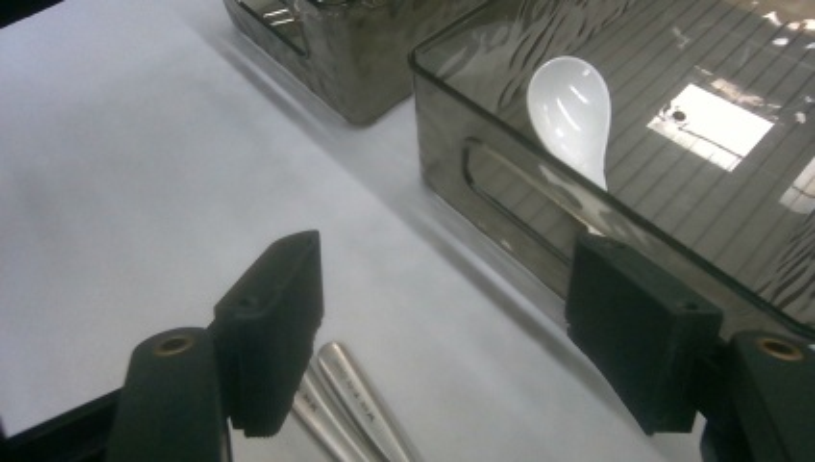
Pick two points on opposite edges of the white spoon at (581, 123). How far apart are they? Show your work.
Actual size ~ 4.0 cm
Edge pixels: (531, 123), (610, 123)
Size in pixels = 610 - 531 = 79 px
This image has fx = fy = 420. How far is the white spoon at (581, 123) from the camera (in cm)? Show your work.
Depth = focal length * actual size / size in pixels = 420 * 4.0 / 79 = 21.3 cm
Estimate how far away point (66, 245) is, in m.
0.22
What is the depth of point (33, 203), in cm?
23.5
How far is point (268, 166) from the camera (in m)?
0.24
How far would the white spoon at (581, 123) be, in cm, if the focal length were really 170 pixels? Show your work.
Depth = focal length * actual size / size in pixels = 170 * 4.0 / 79 = 8.6 cm
